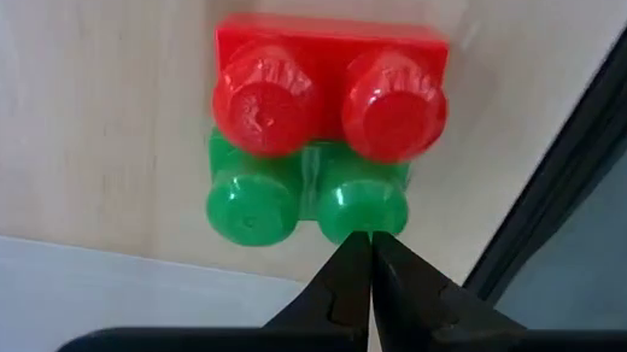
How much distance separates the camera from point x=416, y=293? About 6.8 cm
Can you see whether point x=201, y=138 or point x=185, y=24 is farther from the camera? Point x=201, y=138
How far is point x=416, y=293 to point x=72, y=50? About 12.5 cm
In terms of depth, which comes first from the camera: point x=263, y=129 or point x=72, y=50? Point x=263, y=129
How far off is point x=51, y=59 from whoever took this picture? About 12.8 cm
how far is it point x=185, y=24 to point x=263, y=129 About 5.0 cm
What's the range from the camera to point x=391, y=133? About 9.6 cm
